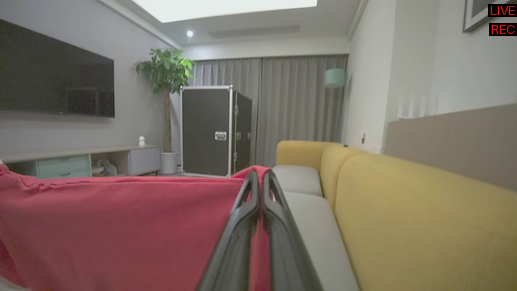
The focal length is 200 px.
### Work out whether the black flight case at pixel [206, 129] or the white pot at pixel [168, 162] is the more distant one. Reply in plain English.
Ranking the black flight case at pixel [206, 129] and the white pot at pixel [168, 162] by depth, the farther comes out as the white pot.

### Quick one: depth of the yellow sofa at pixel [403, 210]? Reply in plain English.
From the viewpoint of this photo, the yellow sofa at pixel [403, 210] is 0.46 m away.

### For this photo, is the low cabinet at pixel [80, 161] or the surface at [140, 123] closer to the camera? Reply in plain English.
Of the low cabinet at pixel [80, 161] and the surface at [140, 123], the one in front from the camera's view is the low cabinet at pixel [80, 161].

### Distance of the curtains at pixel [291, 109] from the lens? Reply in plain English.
The curtains at pixel [291, 109] appears at a camera distance of 3.35 m.

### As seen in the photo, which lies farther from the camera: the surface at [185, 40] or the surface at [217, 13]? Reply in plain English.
Measured from the camera, the farther of the surface at [185, 40] and the surface at [217, 13] is the surface at [185, 40].

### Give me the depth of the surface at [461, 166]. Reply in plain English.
The camera is separated from the surface at [461, 166] by 0.67 m.

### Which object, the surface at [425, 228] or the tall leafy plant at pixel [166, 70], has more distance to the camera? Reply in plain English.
In terms of distance to the camera, between the surface at [425, 228] and the tall leafy plant at pixel [166, 70] the larger belongs to the tall leafy plant at pixel [166, 70].

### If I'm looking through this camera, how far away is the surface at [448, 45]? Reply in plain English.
The surface at [448, 45] appears at a camera distance of 1.13 m.

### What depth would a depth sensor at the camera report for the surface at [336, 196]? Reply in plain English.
The distance between the lens and the surface at [336, 196] is 1.36 m.

